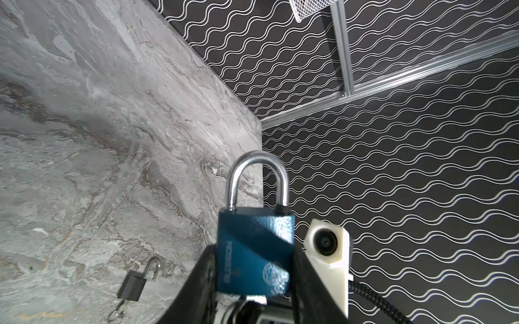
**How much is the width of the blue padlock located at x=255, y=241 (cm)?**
3.5

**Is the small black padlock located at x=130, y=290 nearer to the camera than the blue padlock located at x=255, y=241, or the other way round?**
blue padlock

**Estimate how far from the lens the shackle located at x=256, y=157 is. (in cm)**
8.8

